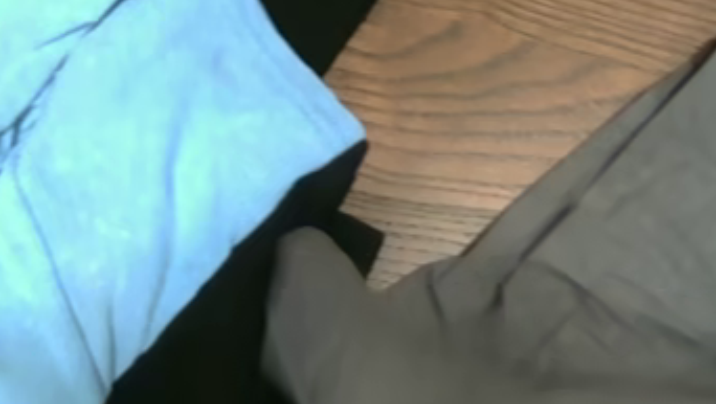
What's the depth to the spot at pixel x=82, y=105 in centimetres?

about 24.8cm

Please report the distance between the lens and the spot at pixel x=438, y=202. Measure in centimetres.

about 27.7cm

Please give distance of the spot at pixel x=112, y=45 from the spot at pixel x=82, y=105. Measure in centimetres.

about 2.4cm

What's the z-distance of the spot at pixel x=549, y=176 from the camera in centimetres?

about 27.9cm

